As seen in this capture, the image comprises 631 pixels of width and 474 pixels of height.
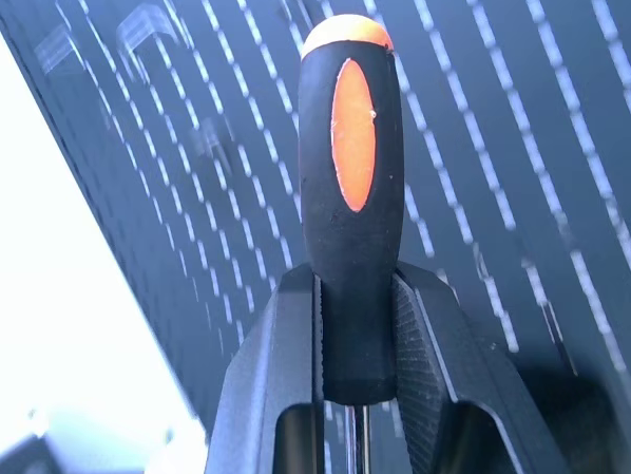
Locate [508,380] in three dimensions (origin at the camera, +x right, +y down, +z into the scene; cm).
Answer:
(2.9, 2.2, 6.2)

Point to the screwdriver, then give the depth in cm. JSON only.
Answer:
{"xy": [351, 183], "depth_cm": 8.2}

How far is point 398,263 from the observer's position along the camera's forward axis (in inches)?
3.48

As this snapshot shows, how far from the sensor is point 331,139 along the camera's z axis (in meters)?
0.081

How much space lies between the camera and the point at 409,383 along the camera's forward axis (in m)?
0.074

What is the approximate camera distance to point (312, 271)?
0.086 meters

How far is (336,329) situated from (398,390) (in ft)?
0.055

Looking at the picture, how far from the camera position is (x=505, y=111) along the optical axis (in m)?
0.165

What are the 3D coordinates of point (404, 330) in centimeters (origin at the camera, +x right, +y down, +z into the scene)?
(1.6, 1.7, 7.7)

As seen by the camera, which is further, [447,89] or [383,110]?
[447,89]

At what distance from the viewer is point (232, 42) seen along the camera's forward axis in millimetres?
199

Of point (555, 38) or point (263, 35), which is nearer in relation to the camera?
point (555, 38)

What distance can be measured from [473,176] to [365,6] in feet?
0.280

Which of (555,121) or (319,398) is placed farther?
(555,121)

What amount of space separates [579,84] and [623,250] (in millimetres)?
67

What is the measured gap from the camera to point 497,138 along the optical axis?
0.552ft

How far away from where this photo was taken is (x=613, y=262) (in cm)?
16.3

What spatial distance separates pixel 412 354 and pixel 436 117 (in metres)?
0.129
